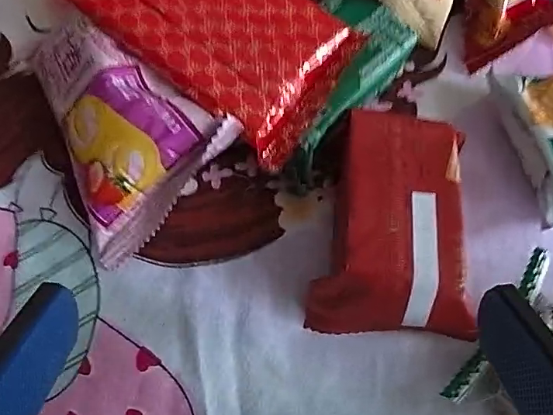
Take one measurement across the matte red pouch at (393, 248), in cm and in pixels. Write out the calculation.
Real size ≈ 8.9 cm
Edges: (390, 331), (400, 112)
Size in pixels = √((400 - 390)² + (331 - 112)²) = 219 px
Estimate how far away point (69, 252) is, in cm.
19.0
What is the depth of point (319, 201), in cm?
20.5
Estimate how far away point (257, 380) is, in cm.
17.1
